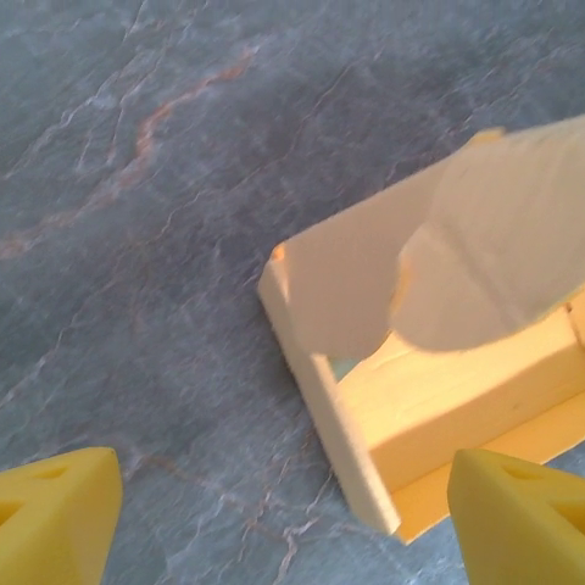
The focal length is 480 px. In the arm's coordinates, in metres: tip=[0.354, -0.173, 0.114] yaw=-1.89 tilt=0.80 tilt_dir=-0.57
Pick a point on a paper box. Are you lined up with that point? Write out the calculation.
Paper box: pixel (540, 358)
Going straight down, the gripper lands at: (225, 462)
Offset right in the image ~ 0.149 m
Offset up in the image ~ 0.044 m
Image right, in the arm's axes = (cos(yaw), sin(yaw)) = (cos(-1.89), sin(-1.89)) = (-0.314, -0.949)
Image up, in the arm's axes = (-sin(yaw), cos(yaw)) = (0.949, -0.314)
Move = offset right * image right + offset up * image up = 0.149 * (-0.314, -0.949) + 0.044 * (0.949, -0.314) = (-0.005, -0.155) m
Goal = tip + move = (0.354, -0.173) + (-0.005, -0.155) = (0.349, -0.328) m
Distance to move = sqrt((-0.005)**2 + (-0.155)**2) = 0.155 m
Lined up (within 0.02 m)? 0.155 >= 0.02, so no
